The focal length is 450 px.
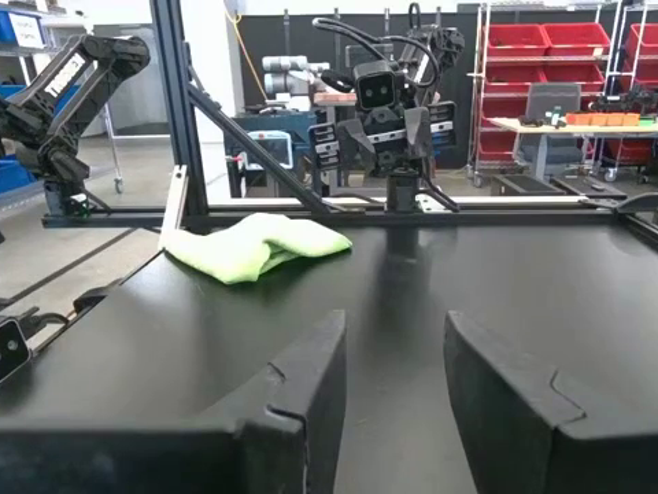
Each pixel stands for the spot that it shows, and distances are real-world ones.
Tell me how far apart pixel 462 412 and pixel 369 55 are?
1.989 ft

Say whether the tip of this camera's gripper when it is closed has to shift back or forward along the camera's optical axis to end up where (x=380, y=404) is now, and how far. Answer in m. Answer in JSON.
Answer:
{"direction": "forward", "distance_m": 0.232}

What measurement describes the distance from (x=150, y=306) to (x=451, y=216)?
49.5 cm

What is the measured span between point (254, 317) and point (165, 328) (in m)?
0.090

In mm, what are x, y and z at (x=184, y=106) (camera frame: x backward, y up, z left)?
(-732, 227, 233)

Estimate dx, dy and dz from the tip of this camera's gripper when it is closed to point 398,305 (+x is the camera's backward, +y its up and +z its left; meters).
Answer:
(-0.380, -0.045, -0.060)

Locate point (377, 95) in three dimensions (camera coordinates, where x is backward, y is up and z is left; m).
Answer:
(-0.548, 0.188, -0.061)

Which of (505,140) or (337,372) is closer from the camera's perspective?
(337,372)

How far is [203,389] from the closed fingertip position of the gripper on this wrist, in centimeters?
30.4

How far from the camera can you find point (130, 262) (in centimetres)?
305.2

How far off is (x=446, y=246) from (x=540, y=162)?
112.78 inches

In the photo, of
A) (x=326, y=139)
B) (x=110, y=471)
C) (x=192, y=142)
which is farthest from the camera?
(x=192, y=142)

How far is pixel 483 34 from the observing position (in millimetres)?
3695

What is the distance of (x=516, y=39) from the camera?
143.90 inches

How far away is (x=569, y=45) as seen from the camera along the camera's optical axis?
3.548 meters

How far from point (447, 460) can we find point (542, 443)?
0.850 ft

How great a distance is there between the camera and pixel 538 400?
0.203 feet

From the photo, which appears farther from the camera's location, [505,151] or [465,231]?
[505,151]

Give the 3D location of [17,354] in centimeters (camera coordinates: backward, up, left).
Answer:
(-40.3, -9.4, 27.3)

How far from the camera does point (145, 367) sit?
40.4 centimetres

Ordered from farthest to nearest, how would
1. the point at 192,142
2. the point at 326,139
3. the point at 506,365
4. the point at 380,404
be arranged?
the point at 192,142
the point at 326,139
the point at 380,404
the point at 506,365

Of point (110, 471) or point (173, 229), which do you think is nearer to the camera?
point (110, 471)

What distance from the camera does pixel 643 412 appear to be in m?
0.311

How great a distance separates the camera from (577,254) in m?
0.600

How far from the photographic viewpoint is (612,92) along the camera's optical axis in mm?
3611

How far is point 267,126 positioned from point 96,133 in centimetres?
397.6

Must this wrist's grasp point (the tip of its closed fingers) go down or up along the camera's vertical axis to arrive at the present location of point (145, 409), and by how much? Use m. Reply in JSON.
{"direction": "down", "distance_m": 0.106}
